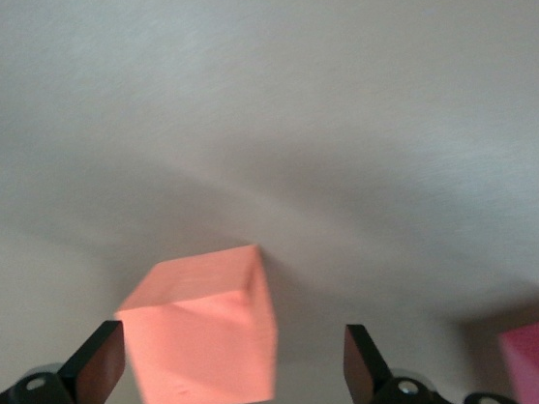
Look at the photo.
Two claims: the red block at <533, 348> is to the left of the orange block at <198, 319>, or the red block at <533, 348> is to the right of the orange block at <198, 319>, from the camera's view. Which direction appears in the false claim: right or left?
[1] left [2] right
1

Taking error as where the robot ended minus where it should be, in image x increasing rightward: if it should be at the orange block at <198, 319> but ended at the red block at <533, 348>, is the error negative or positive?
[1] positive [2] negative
1

